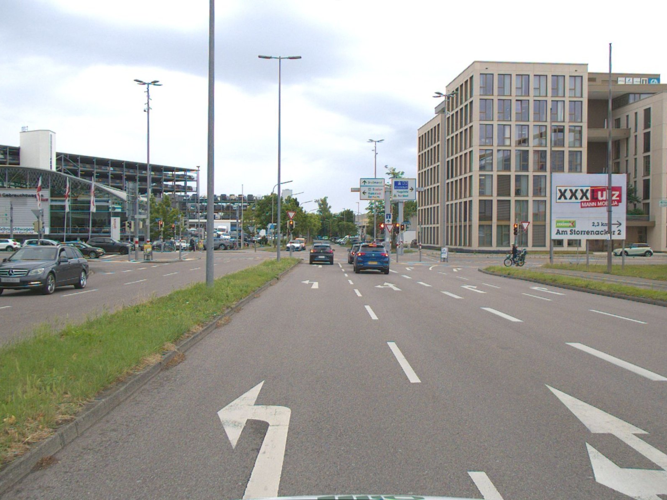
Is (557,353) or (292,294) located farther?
(292,294)

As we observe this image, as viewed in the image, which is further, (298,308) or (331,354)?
(298,308)

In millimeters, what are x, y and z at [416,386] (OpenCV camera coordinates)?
(899, 1408, 7273)

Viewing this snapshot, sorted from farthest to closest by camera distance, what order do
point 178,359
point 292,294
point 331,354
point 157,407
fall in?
point 292,294 → point 331,354 → point 178,359 → point 157,407

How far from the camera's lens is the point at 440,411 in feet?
20.4

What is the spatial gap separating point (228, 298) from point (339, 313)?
2.46 meters

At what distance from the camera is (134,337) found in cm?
896

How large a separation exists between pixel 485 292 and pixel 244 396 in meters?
16.9

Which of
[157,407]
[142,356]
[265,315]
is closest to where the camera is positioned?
[157,407]

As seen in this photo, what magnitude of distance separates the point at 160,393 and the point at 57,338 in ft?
8.00

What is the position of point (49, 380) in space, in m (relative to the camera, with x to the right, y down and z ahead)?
(-2.51, 1.10, 5.98)

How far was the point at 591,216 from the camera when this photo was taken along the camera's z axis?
45.6 m

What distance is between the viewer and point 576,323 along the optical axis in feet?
44.4

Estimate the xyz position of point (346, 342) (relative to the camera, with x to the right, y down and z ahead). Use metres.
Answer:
(0.20, 1.36, 10.43)

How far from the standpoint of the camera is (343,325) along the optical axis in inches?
490

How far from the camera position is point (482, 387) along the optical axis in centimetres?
723

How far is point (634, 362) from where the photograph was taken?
8984mm

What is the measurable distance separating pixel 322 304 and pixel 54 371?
33.5 feet

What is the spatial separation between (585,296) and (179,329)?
617 inches

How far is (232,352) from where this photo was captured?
364 inches

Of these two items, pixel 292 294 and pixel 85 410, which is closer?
pixel 85 410

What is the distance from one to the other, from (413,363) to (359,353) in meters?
1.06

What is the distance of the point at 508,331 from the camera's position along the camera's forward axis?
12.0 meters
